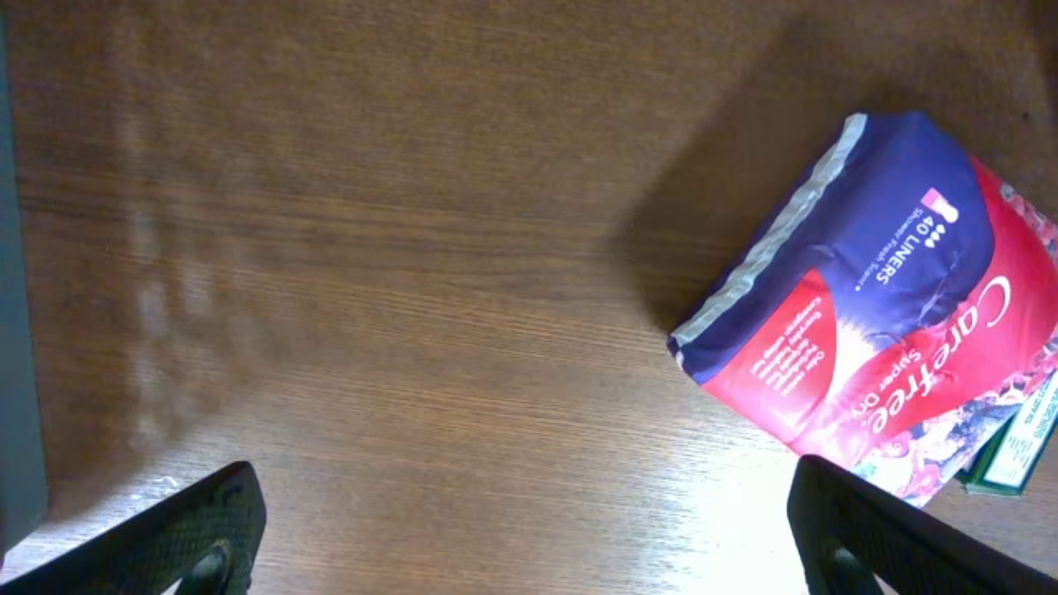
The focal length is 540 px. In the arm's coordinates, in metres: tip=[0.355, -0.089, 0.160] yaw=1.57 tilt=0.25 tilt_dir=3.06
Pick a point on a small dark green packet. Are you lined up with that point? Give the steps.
Small dark green packet: at (997, 473)
Spot straight below the gripper: (521, 296)
Offset right in the picture ≈ 0.218 m
Offset up in the picture ≈ -0.073 m
Picture right, in the arm's axes = (cos(yaw), sin(yaw)) = (cos(1.57), sin(1.57)) = (0.001, 1.000)
Picture up, in the arm's axes = (-sin(yaw), cos(yaw)) = (-1.000, 0.001)
Move = offset right · picture right + offset up · picture up = 0.218 · (0.001, 1.000) + (-0.073) · (-1.000, 0.001) = (0.073, 0.218) m
Target = tip + move = (0.355, -0.089) + (0.073, 0.218) = (0.428, 0.129) m
Length of the move = √(0.073² + 0.218²) = 0.230 m
Lined up (within 0.02 m)? 0.230 ≥ 0.02, so no
